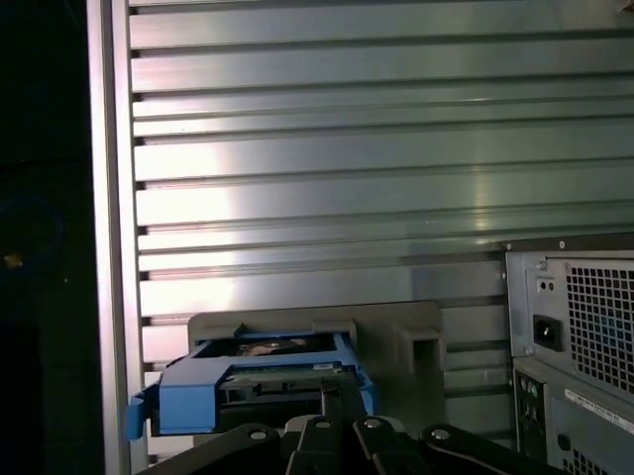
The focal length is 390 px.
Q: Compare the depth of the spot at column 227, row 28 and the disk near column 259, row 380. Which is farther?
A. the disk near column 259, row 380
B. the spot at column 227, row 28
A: B. the spot at column 227, row 28
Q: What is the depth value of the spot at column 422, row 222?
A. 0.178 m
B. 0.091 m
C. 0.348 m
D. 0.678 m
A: C. 0.348 m
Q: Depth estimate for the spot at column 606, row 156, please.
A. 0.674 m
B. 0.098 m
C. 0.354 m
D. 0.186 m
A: C. 0.354 m
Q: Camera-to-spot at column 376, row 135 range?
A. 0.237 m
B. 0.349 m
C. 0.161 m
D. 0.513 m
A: B. 0.349 m
